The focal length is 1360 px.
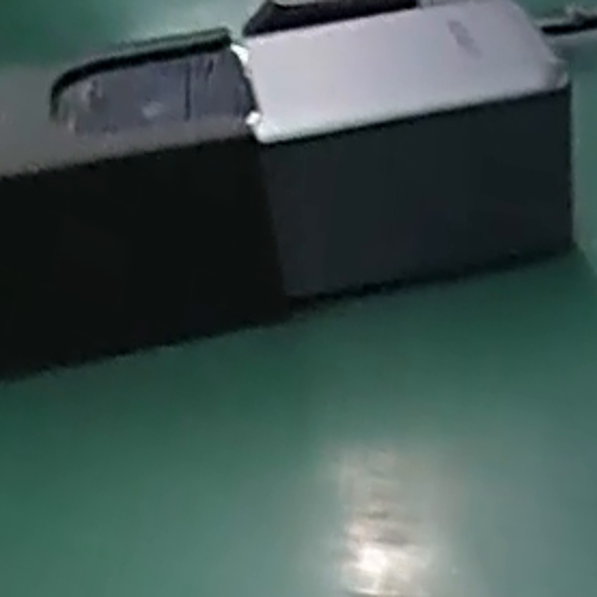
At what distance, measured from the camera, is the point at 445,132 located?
312 millimetres

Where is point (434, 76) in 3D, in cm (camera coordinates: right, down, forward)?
(3.2, -5.2, 31.7)

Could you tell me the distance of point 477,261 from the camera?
33.3 centimetres

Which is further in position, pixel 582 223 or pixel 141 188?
pixel 582 223

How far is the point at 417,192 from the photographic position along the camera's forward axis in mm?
320

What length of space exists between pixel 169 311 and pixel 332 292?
40mm

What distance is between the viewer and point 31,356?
32.9 cm

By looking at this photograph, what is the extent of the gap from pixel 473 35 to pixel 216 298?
9.0 cm

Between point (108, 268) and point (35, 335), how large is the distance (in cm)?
2.5

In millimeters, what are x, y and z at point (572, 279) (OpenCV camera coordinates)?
(67, -5, 331)

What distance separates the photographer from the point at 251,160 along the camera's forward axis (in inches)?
12.16

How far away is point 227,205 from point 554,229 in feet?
0.268

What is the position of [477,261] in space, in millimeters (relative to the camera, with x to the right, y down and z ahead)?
(44, -9, 333)

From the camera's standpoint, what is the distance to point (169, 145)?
0.304 m

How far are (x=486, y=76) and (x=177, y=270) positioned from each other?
86mm

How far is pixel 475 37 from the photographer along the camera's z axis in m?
0.329

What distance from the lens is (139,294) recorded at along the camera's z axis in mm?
324

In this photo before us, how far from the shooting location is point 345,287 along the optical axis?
0.334m

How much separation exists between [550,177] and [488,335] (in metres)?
0.041
